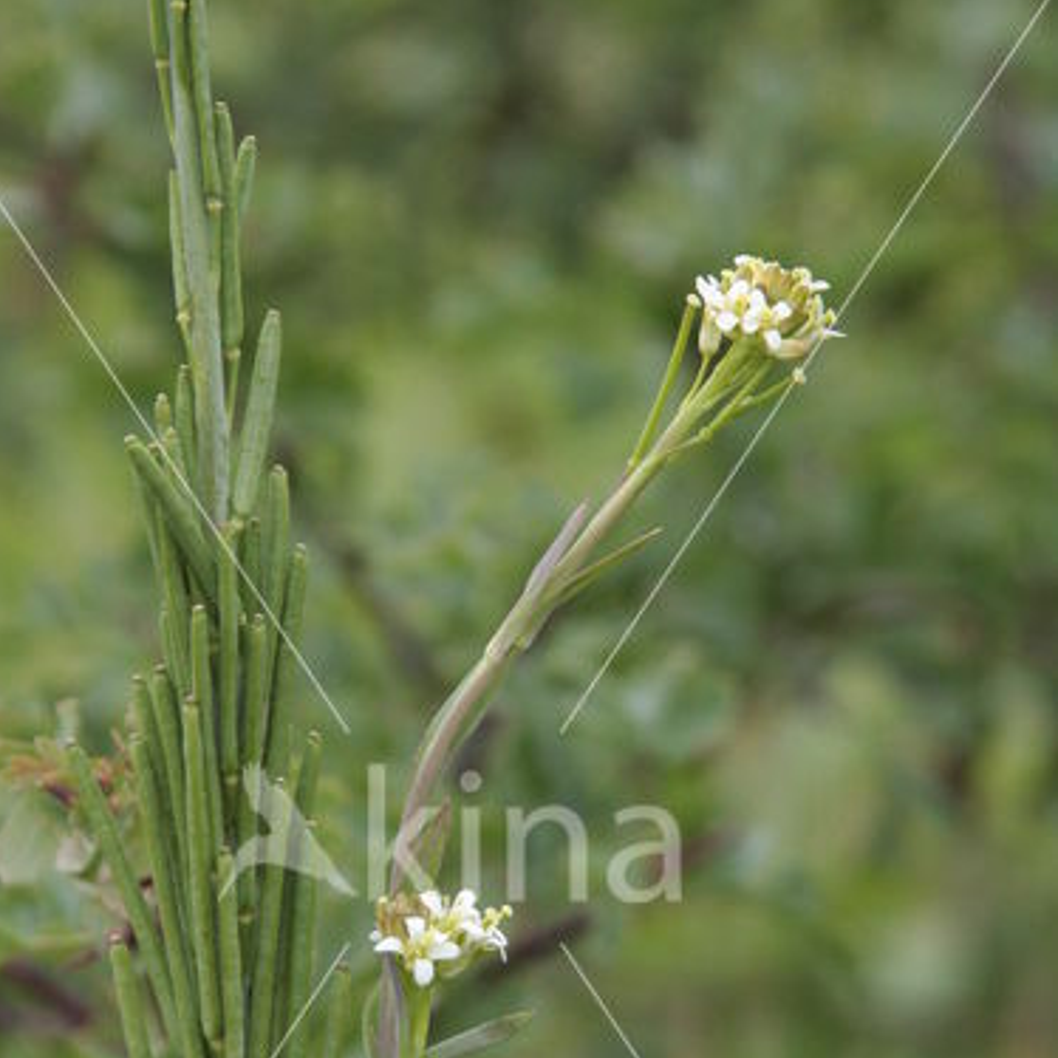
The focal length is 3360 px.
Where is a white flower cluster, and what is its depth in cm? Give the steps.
Position in the image: (765, 306)
Opposite edges: (688, 298), (835, 318)
Span in pixels = √((835 − 688)² + (318 − 298)²) = 148 px
Actual span ≈ 1.5 cm
Depth = focal length × actual span / span in pixels = 3360 × 1.5 / 148 = 34.1 cm
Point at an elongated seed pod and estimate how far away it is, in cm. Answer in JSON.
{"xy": [295, 1002], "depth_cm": 33.2}
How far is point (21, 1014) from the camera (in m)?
0.47
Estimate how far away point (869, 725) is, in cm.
59.4
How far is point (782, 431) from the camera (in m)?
0.59
